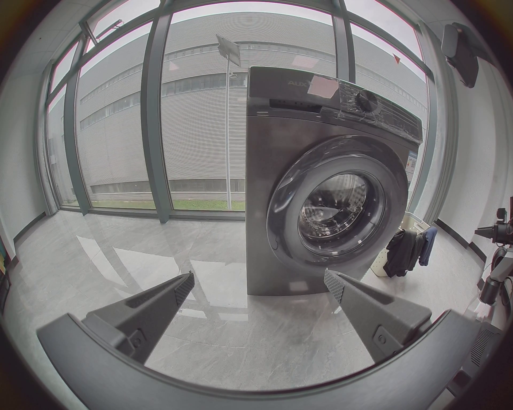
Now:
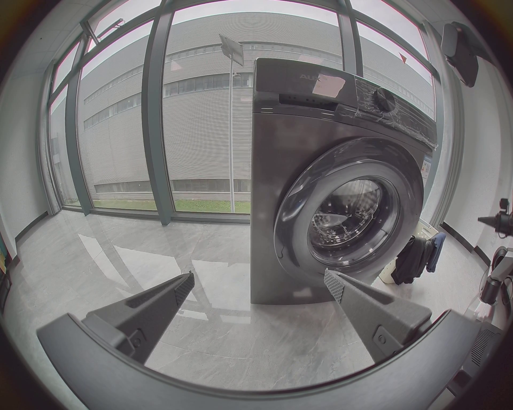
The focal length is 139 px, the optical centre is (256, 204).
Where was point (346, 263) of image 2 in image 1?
[335, 253]
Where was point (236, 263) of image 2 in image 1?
[232, 258]
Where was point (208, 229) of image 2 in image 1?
[205, 226]
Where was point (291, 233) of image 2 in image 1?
[283, 225]
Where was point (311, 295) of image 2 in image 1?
[307, 289]
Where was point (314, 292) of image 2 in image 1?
[310, 285]
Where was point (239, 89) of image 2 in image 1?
[235, 88]
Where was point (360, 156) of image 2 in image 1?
[345, 152]
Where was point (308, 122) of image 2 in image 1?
[296, 123]
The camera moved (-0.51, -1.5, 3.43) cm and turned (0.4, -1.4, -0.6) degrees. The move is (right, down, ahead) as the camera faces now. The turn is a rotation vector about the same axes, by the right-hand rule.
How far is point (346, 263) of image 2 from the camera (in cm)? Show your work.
Same point in image 1: (335, 253)
Lens distortion: too large to triangulate
Estimated depth ~ 39.3 cm
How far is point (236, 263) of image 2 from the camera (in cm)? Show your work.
Same point in image 1: (232, 258)
Lens distortion: small
Without the rotation = (232, 258) rotated by (-0.4, 1.4, 0.6) degrees = (235, 259)
Shift in y = 259 - 263 = -4 px, too small to triangulate
Estimated depth ~ 78.1 cm
